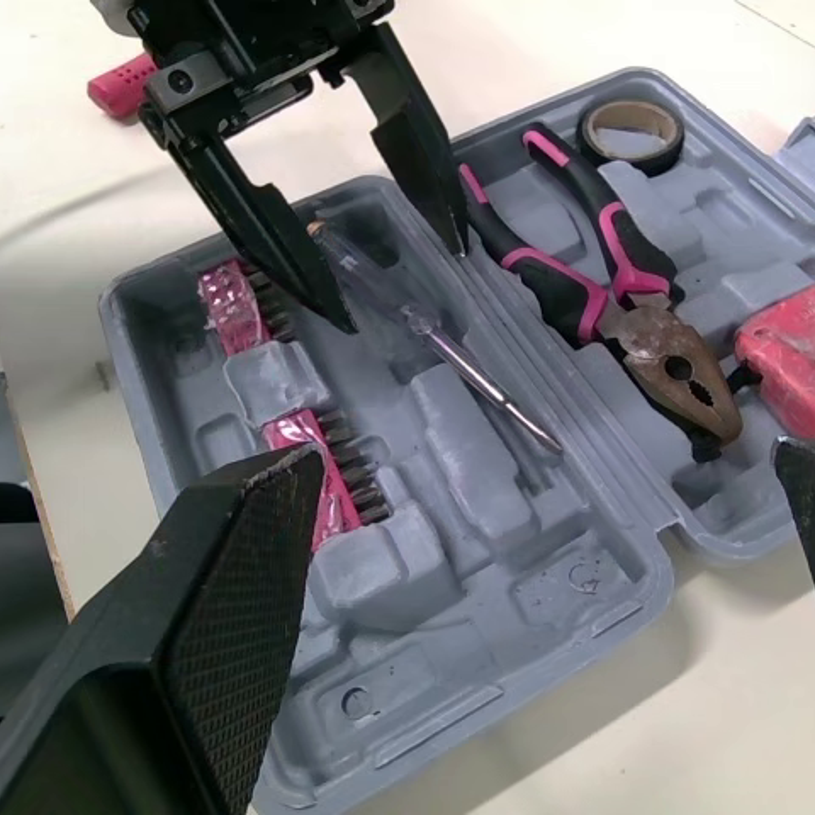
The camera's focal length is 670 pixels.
Sweeping your eyes across from the left edge, would the dark tape roll be seen before or after the midpoint? After.
In standard image coordinates, is the x value of the dark tape roll greater than half the image width? Yes.
